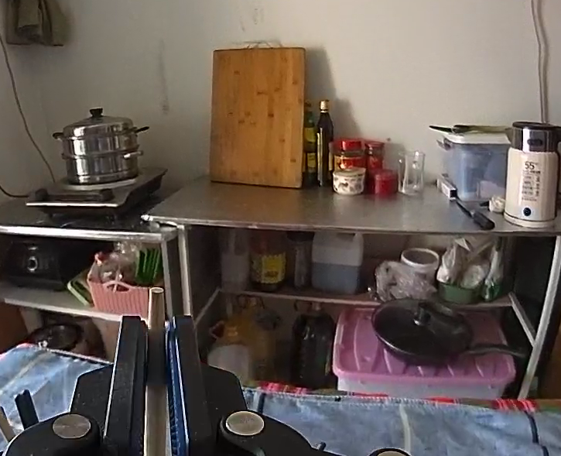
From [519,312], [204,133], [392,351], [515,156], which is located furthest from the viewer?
[204,133]

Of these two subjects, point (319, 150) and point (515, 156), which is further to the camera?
point (319, 150)

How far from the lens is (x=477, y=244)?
1.286m

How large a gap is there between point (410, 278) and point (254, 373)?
58.9cm

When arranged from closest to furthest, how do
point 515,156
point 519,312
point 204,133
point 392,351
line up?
point 515,156
point 392,351
point 519,312
point 204,133

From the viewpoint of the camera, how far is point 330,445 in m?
0.460

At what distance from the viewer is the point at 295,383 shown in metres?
1.634

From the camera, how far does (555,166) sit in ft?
3.333

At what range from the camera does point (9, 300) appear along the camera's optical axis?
4.405 feet

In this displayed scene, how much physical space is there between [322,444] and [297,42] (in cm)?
127.9

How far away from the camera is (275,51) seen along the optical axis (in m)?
1.432

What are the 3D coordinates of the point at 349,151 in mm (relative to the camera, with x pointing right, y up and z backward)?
(219, 232, -1459)

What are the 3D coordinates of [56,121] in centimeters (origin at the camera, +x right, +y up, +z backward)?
(-83.5, 40.6, -162.5)

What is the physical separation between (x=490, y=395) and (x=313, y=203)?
2.442 ft

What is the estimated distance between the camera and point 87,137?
1.285 m

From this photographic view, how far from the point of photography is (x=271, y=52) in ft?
4.709

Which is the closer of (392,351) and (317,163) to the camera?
(392,351)

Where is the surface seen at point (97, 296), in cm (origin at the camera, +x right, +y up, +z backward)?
(-51.3, -20.1, -127.7)

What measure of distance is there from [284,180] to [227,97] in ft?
1.062

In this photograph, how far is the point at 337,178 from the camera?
142.7cm

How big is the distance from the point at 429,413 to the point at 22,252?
135.6cm

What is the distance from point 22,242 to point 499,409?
1431mm

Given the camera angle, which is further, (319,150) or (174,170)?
(174,170)
